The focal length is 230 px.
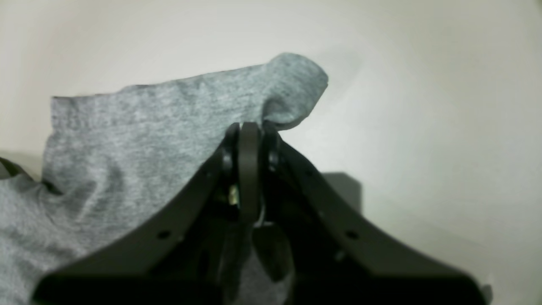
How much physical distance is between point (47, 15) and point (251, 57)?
5.39 inches

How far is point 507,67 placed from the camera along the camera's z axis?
0.10 metres

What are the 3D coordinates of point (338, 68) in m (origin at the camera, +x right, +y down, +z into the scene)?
(0.031, -0.039, 0.108)

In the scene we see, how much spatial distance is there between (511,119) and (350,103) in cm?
6.4

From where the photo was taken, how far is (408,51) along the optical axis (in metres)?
0.10

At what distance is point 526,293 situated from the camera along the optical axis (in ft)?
0.29

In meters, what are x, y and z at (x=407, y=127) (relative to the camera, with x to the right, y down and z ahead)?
(0.060, -0.011, 0.101)

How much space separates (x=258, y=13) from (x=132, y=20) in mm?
72

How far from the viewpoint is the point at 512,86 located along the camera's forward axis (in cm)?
9.5

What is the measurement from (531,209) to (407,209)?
0.152 feet

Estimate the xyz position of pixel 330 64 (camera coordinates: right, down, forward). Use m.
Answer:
(0.028, -0.042, 0.109)

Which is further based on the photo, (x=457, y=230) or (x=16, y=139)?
(x=16, y=139)

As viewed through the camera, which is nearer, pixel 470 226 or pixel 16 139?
pixel 470 226

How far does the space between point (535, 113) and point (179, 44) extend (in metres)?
0.16

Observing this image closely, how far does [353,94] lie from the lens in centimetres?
10.6

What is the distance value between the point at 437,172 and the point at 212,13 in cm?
13.1

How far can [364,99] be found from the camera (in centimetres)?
10.5

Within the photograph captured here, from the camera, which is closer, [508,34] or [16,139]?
[508,34]

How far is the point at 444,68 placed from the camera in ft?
0.33

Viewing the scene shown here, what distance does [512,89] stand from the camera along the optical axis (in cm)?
9.5

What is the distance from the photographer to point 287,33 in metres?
0.11
